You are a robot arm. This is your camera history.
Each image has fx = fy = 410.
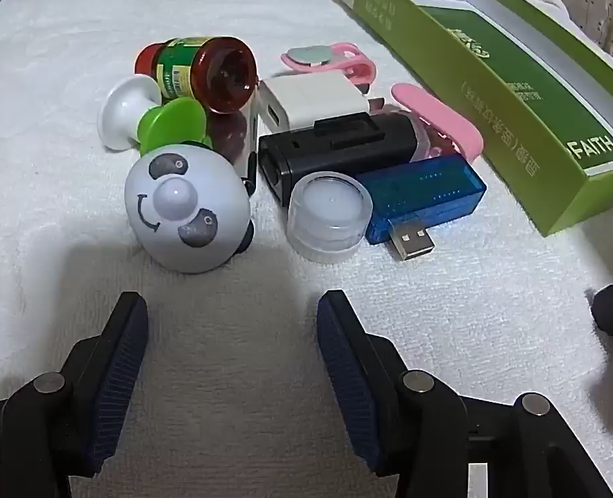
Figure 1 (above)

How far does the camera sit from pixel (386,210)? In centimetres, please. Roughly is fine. 14 centimetres
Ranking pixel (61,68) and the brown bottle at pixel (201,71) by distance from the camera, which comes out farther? pixel (61,68)
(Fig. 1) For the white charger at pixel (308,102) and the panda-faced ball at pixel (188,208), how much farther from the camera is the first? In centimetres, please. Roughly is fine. 4 centimetres
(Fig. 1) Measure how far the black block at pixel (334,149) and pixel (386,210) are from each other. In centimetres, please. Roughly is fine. 3 centimetres
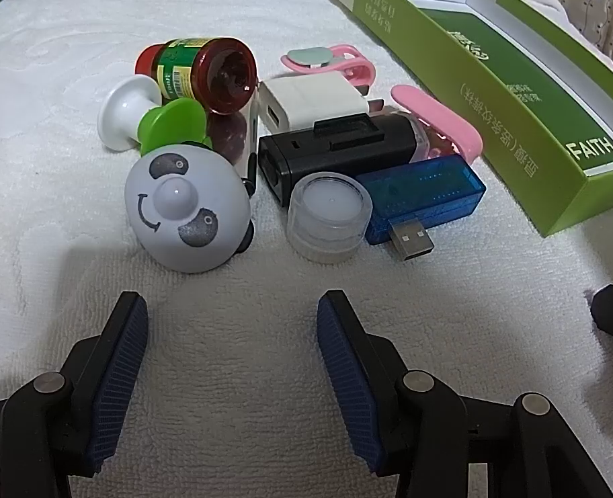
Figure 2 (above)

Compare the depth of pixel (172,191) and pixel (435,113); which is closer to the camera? pixel (172,191)
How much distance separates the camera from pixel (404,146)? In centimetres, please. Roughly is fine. 15 centimetres
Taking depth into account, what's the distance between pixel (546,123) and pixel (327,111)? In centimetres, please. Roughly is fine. 15 centimetres
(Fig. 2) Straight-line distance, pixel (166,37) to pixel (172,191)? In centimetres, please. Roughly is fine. 15 centimetres
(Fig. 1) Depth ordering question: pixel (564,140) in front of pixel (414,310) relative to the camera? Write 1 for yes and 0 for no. 0
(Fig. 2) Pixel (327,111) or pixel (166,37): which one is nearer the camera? pixel (327,111)
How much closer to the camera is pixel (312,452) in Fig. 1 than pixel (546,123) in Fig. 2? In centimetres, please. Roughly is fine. 11 centimetres
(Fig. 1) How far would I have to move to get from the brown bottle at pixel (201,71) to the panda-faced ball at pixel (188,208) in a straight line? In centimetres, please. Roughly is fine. 6 centimetres
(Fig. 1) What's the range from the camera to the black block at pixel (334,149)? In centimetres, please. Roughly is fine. 15 centimetres
